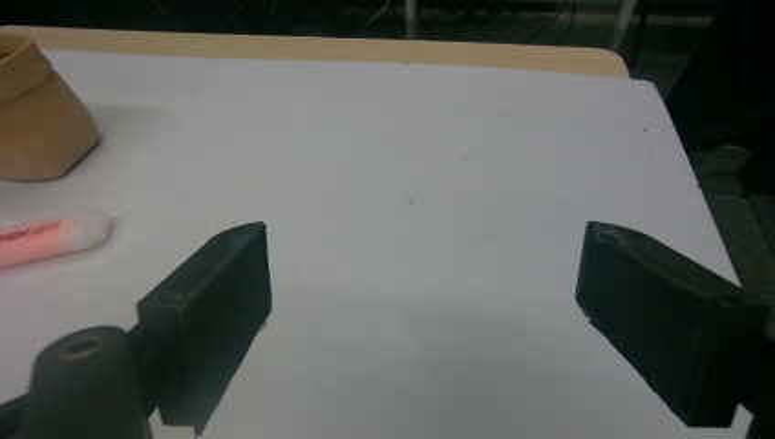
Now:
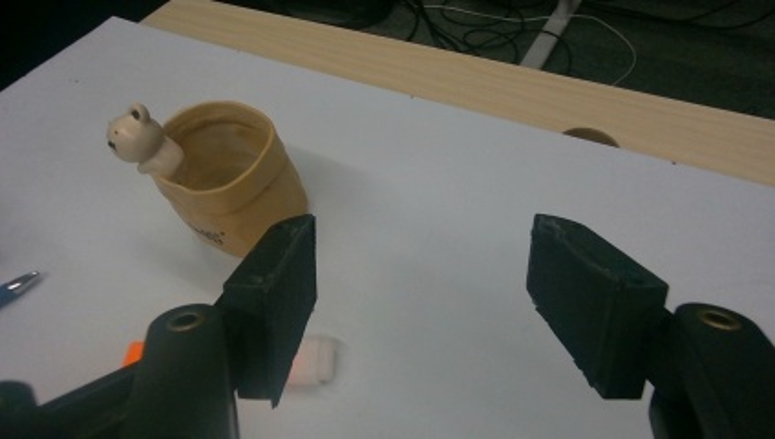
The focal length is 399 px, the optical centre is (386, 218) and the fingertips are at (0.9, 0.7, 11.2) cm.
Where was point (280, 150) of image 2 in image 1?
[41, 59]
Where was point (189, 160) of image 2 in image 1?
out of view
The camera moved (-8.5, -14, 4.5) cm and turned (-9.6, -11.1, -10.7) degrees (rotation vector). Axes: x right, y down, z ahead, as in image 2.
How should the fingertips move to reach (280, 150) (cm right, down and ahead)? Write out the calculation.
In image 1: (41, 59)
Lens distortion: small
With the camera's turn undone = (41, 59) rotated by (9.6, 11.1, 10.7) degrees = (172, -51)
Shift in y = -51 - 150 = -201 px
Pixels from centre = -51 - 218 = -269 px
Depth = (focal length · move down - pixels from centre · move ahead) / shift = (399 · (-14) - (-269) · 4.5) / (-201) = (-5586 - (-1210.5)) / (-201) = -4375.5 / (-201) = 21.8 cm
Right of the camera = (x - centre x) · depth / focal length = (280 - 386) · 21.8 / 399 = -5.8 cm
Down from the camera = (y - centre y) · depth / focal length = (150 - 218) · 21.8 / 399 = -3.7 cm
From the fingertips = (right, down, depth) - fingertips = (-5.8, -3.7, 21.8) - (0.9, 0.7, 11.2) = (-6.7, -4.4, 10.6) cm
Between the fingers? no
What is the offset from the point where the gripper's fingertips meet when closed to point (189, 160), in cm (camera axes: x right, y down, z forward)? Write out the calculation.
In image 1: out of view, so can't triangulate
Depth ≈ 24.2 cm
Right of the camera ≈ -12.1 cm
Down from the camera ≈ -3.6 cm
From the fingertips = (right, down, depth) - fingertips = (-12.1, -3.6, 24.2) - (0.9, 0.7, 11.2) = (-13.0, -4.3, 13.0) cm
Between the fingers? no
